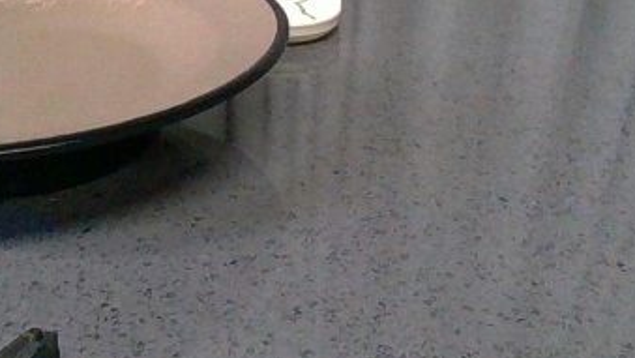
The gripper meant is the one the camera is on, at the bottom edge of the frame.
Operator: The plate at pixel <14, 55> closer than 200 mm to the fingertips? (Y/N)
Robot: N.
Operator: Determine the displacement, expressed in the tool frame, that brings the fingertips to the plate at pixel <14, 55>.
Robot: 131 mm left, 46 mm down and 241 mm forward.
